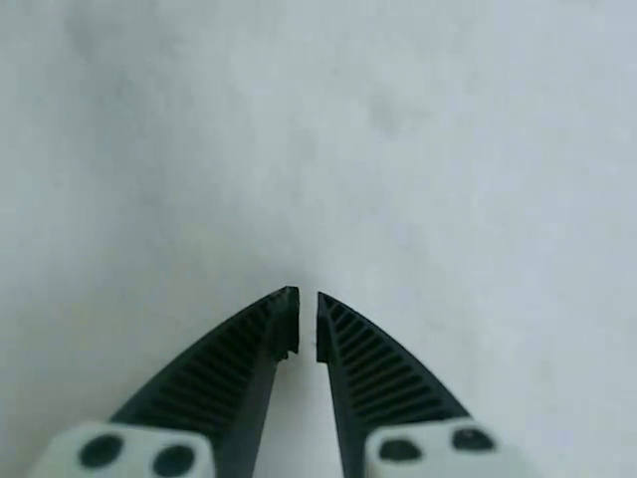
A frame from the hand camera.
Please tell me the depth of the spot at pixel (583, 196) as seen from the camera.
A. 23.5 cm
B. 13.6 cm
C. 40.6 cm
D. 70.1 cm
B. 13.6 cm
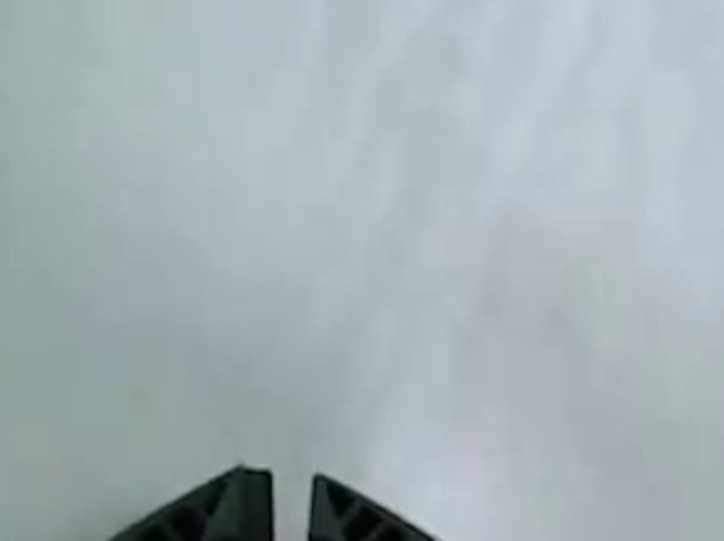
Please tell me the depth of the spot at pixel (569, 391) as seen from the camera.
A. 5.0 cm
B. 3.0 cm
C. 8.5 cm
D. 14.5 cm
D. 14.5 cm
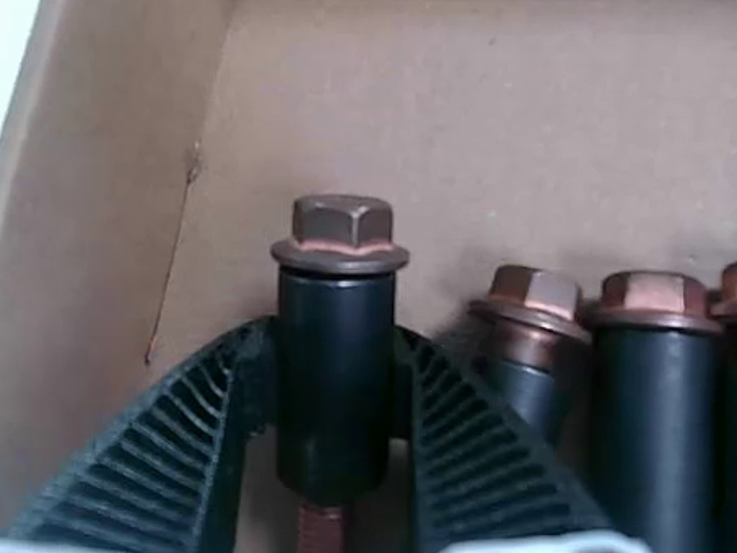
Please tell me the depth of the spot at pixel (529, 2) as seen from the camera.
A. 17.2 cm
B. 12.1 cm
A. 17.2 cm
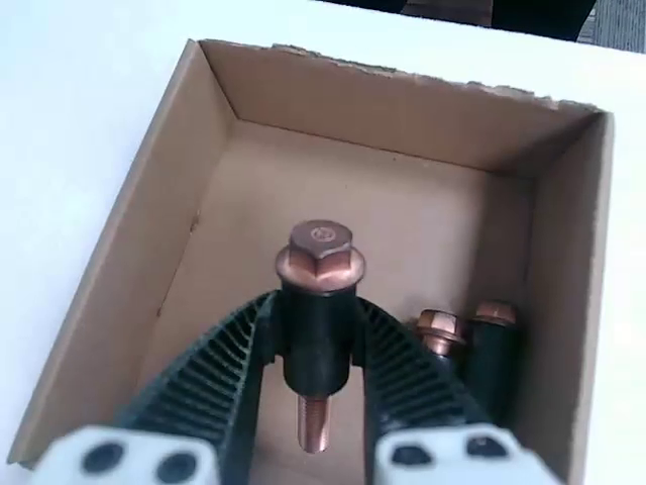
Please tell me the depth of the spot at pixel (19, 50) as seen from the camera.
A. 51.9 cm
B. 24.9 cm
B. 24.9 cm
